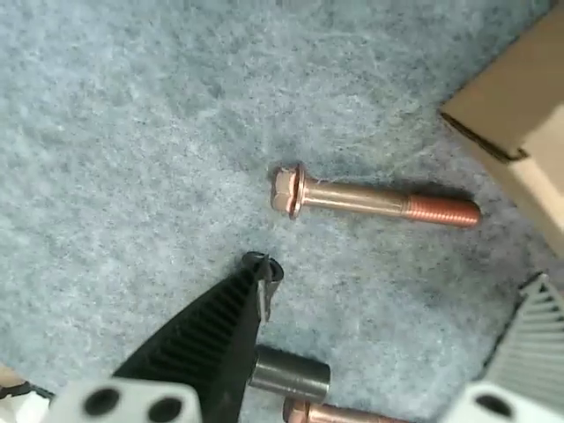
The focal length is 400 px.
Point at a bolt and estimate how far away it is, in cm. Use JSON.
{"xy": [374, 196], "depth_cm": 14.5}
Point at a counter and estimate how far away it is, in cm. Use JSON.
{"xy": [131, 107], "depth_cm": 13.8}
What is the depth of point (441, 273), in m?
0.162
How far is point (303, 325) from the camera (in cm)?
17.6
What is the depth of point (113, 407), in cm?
7.1
